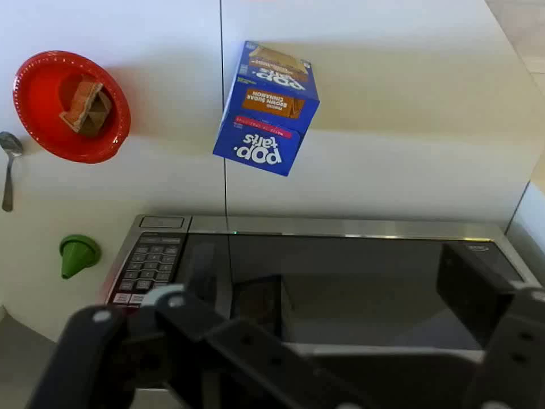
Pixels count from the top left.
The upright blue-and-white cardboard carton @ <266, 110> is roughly 0.088 m across.
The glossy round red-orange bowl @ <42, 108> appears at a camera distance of 0.563 m.
